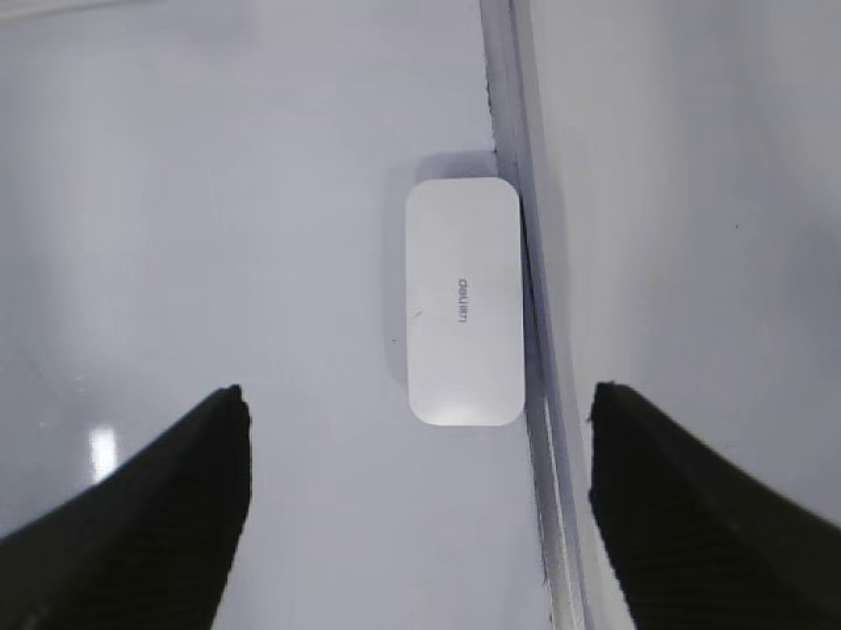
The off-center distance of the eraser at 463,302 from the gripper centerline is 2.9 cm right.
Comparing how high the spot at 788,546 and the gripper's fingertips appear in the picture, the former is lower.
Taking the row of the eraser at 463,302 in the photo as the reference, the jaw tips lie below it.
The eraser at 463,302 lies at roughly 35.2 cm from the camera.
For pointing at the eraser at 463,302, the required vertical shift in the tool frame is down.
